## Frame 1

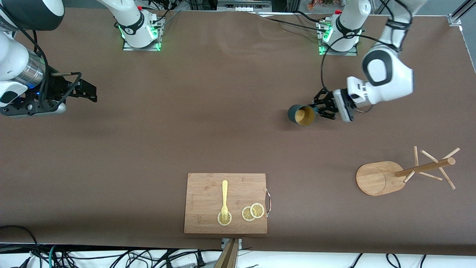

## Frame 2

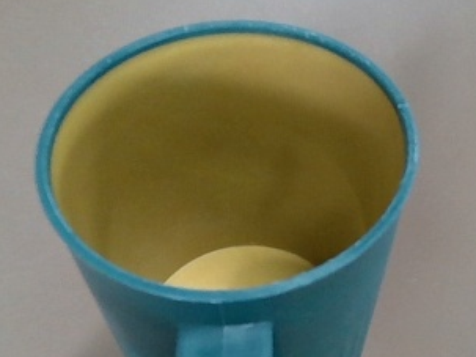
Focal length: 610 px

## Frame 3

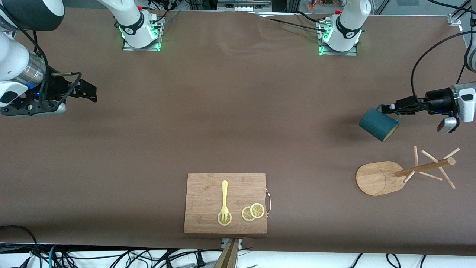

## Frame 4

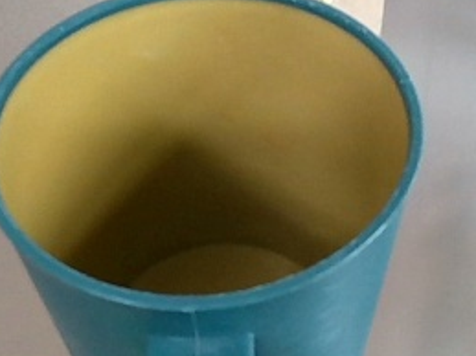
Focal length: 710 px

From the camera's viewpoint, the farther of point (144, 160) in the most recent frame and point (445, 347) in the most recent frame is point (445, 347) in the most recent frame.
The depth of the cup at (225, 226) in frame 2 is 0.189 m.
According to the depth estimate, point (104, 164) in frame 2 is 0.149 m from the camera.
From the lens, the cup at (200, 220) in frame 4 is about 0.191 m away.
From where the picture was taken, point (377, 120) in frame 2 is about 0.141 m away.
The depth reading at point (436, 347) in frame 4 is 1.378 m.
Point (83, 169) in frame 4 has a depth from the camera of 0.155 m.
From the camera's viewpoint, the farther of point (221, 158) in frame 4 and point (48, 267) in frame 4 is point (221, 158) in frame 4.
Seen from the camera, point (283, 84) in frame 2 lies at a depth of 0.152 m.
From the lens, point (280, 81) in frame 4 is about 0.159 m away.
